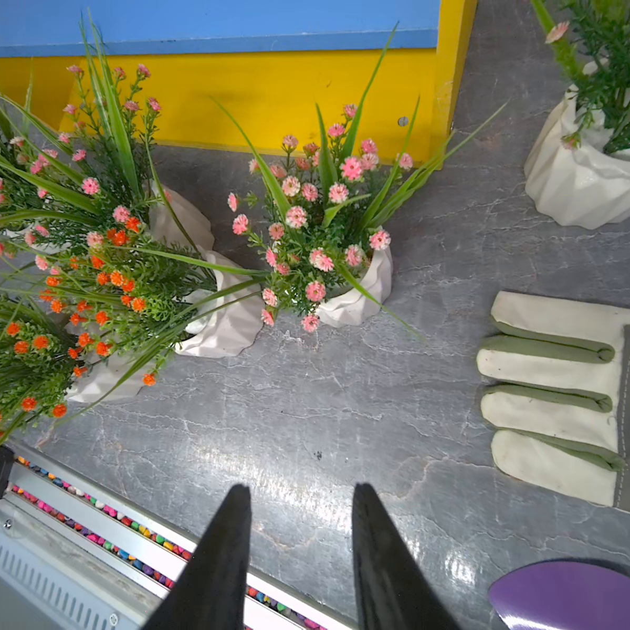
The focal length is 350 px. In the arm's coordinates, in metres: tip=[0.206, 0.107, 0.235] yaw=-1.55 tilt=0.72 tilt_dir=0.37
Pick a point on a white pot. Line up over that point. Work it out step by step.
White pot: pixel (342, 311)
Spot straight below the gripper: (374, 423)
Error right in the picture ≈ -0.014 m
Error up in the picture ≈ 0.080 m
Picture right, in the arm's axes = (cos(yaw), sin(yaw)) = (cos(-1.55), sin(-1.55)) = (0.021, -1.000)
Picture up, in the arm's axes = (-sin(yaw), cos(yaw)) = (1.000, 0.021)
Move = error right * picture right + error up * picture up = -0.014 * (0.021, -1.000) + 0.080 * (1.000, 0.021) = (0.080, 0.016) m
Target = tip + move = (0.206, 0.107) + (0.080, 0.016) = (0.286, 0.123) m
Distance to move = sqrt(0.080^2 + 0.016^2) = 0.082 m
Lined up before moving (within 0.02 m)? 0.082 >= 0.02, so no
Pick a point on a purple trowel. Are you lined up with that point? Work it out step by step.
Purple trowel: pixel (552, 596)
Spot straight below the gripper: (374, 423)
Error right in the picture ≈ 0.119 m
Error up in the picture ≈ -0.104 m
Picture right, in the arm's axes = (cos(yaw), sin(yaw)) = (cos(-1.55), sin(-1.55)) = (0.021, -1.000)
Picture up, in the arm's axes = (-sin(yaw), cos(yaw)) = (1.000, 0.021)
Move = error right * picture right + error up * picture up = 0.119 * (0.021, -1.000) + (-0.104) * (1.000, 0.021) = (-0.102, -0.121) m
Target = tip + move = (0.206, 0.107) + (-0.102, -0.121) = (0.104, -0.014) m
Distance to move = sqrt((-0.102)^2 + (-0.121)^2) = 0.158 m
Lined up (within 0.02 m)? 0.158 >= 0.02, so no
